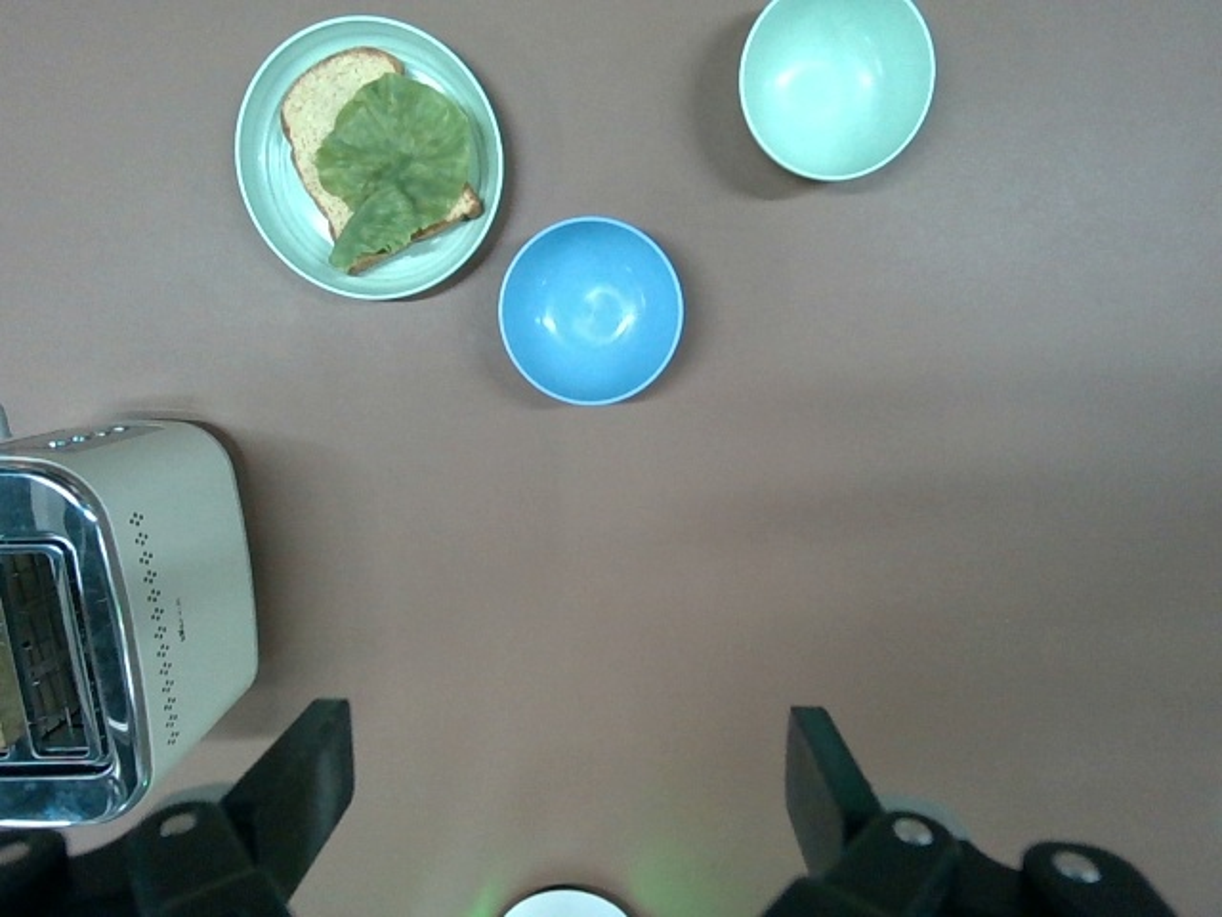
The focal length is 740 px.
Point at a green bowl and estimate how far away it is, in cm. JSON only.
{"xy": [833, 71], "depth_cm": 54.8}
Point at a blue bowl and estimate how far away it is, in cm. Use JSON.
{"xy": [592, 295], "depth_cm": 58.4}
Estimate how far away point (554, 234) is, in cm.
53.7
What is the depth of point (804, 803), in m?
0.13
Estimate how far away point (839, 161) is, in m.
0.55
